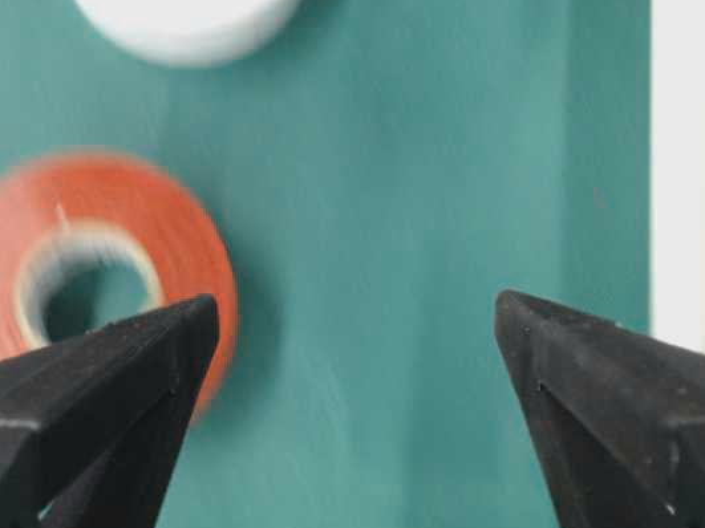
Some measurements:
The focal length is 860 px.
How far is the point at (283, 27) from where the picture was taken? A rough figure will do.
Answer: Estimated at 261 millimetres.
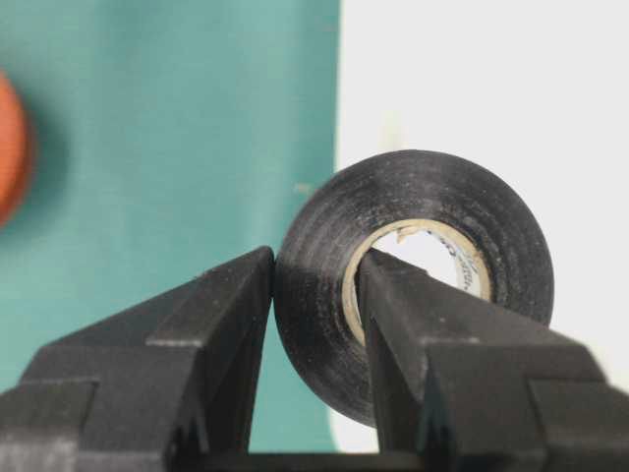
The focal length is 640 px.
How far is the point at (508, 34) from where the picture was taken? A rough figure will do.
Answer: Estimated at 251 millimetres.
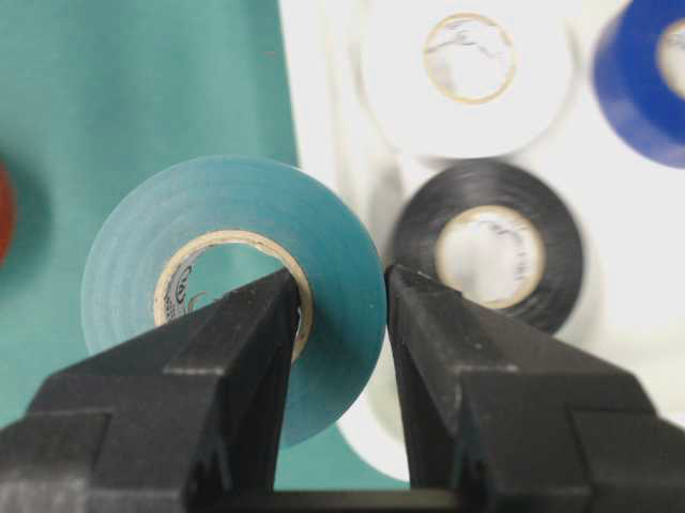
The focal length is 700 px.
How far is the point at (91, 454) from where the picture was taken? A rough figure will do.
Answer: Estimated at 79 millimetres.
